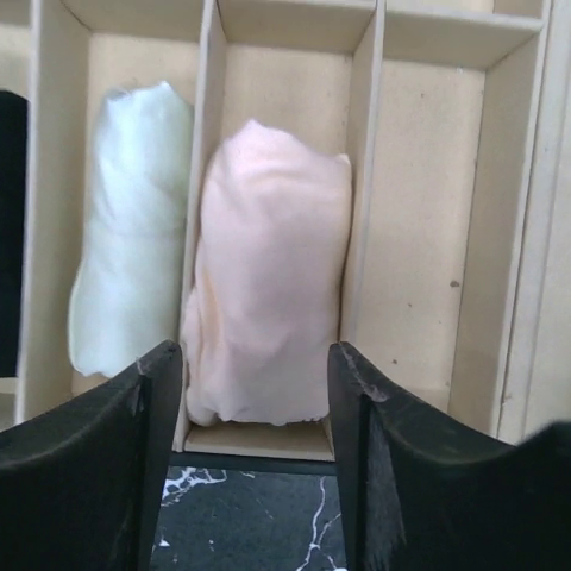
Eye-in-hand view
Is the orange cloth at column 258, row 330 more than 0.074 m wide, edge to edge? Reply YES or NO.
NO
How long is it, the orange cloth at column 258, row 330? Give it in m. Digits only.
0.103
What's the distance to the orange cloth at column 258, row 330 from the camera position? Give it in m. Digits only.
0.177
